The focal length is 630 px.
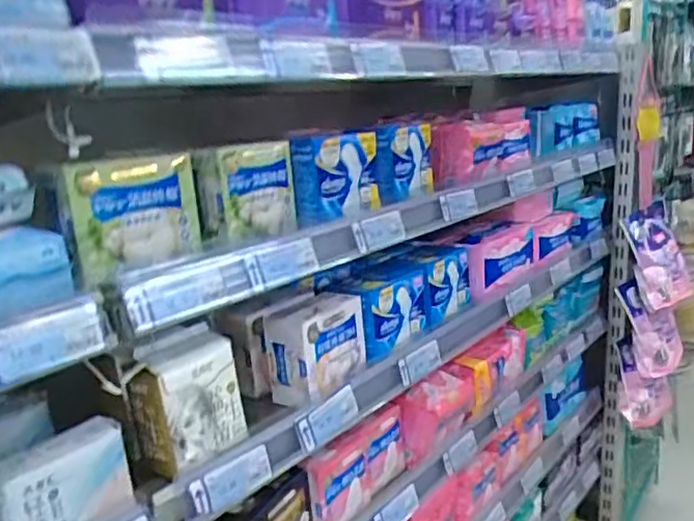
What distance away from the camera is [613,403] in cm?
160.1

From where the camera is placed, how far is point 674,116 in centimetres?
155.1

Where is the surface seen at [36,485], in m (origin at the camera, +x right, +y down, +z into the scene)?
(-0.239, 0.174, 0.505)

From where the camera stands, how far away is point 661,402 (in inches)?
61.19

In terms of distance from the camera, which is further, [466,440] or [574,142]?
[574,142]

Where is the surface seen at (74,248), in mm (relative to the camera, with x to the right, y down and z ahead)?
(-228, -10, 546)

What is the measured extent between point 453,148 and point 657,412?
104.9cm

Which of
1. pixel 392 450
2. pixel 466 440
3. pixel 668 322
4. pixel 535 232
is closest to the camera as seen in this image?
pixel 392 450

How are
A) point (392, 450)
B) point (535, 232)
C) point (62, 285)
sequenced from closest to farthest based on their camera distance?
point (62, 285)
point (392, 450)
point (535, 232)

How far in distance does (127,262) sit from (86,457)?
165 mm

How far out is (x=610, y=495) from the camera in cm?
175.0

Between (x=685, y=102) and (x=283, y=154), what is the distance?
1354mm

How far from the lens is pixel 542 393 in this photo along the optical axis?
130.9 centimetres

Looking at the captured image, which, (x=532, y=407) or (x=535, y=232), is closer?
(x=535, y=232)

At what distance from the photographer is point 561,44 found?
1094 millimetres

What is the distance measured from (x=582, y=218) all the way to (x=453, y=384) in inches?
22.00

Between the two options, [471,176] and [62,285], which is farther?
[471,176]

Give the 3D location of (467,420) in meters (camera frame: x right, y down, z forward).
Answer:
(0.197, 0.263, 1.022)

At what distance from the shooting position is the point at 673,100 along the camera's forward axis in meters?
1.553

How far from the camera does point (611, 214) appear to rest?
1.417 metres

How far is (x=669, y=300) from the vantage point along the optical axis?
4.611ft

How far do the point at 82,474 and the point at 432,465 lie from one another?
0.576 meters

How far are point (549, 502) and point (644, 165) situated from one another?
0.817 meters
